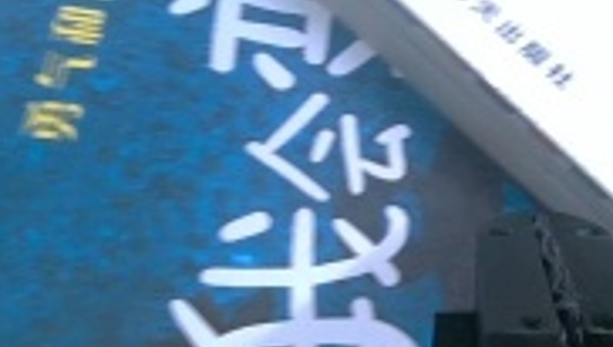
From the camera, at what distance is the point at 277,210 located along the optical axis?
114mm

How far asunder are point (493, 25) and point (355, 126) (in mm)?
28

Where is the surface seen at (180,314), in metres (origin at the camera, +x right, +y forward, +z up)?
(-0.017, 0.105, -0.020)

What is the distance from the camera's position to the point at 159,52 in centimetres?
12.8

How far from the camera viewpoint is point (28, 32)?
0.129m

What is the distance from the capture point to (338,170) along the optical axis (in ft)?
0.388

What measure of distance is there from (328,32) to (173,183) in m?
0.039

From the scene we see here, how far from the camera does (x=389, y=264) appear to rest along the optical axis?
0.361ft

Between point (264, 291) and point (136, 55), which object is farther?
point (136, 55)

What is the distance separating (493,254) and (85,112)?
6.7 centimetres

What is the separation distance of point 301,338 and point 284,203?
0.071 ft

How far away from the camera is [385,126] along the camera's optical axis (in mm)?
123

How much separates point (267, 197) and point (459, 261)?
3.1 cm

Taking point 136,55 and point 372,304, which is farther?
point 136,55

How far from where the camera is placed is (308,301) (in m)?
0.107

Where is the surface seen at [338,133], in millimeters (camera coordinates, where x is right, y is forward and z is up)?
(6, 122, 6)

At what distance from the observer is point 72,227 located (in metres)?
0.111

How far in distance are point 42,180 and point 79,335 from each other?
0.025 metres

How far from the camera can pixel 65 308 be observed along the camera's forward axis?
0.105 m

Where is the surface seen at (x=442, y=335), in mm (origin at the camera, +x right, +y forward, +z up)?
(16, 86, -20)
